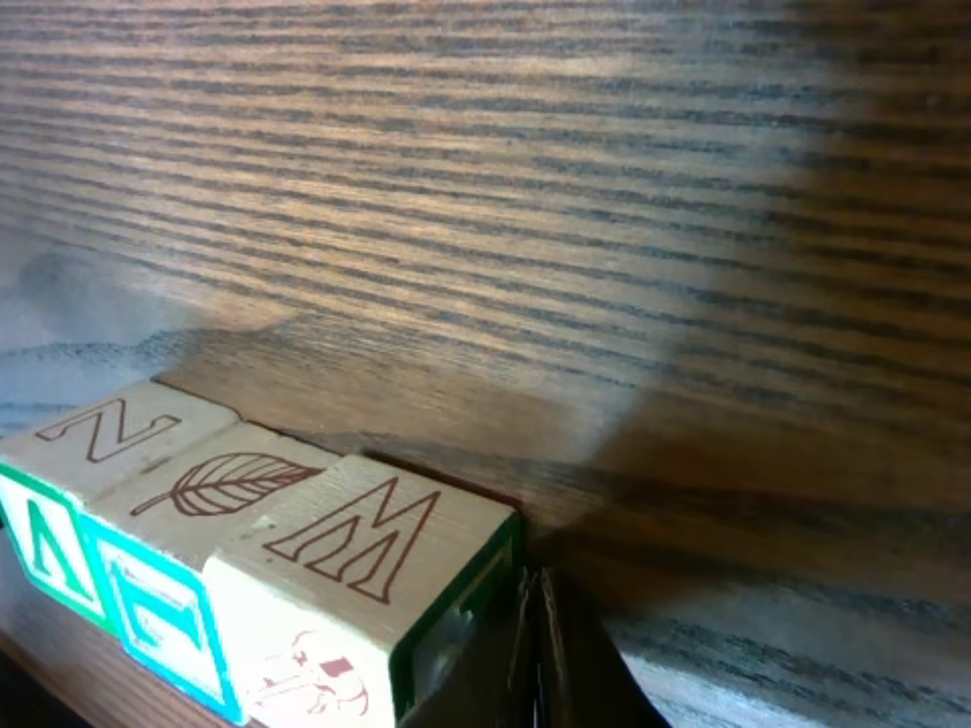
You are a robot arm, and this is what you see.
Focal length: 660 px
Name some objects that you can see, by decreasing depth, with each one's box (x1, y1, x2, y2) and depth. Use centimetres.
- wooden alphabet block: [83, 423, 338, 722]; 8.9 cm
- wooden alphabet block: [202, 457, 522, 728]; 7.7 cm

